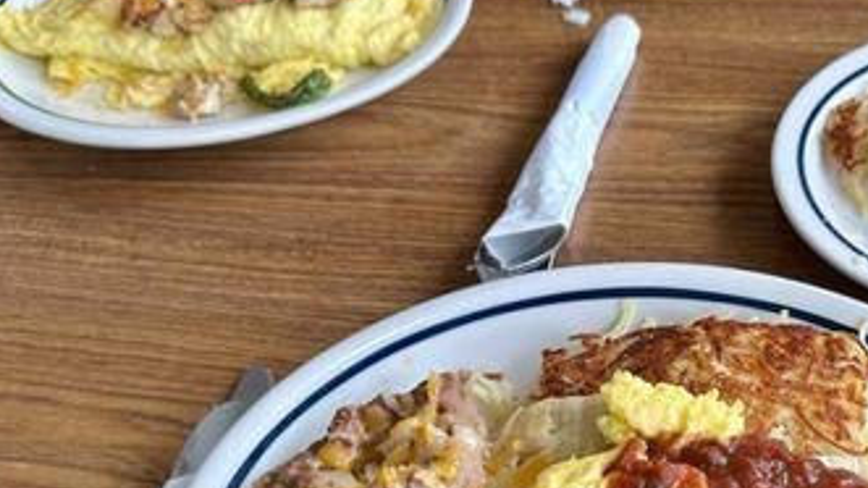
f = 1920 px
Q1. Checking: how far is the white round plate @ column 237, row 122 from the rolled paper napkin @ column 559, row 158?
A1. Approx. 17.8 centimetres

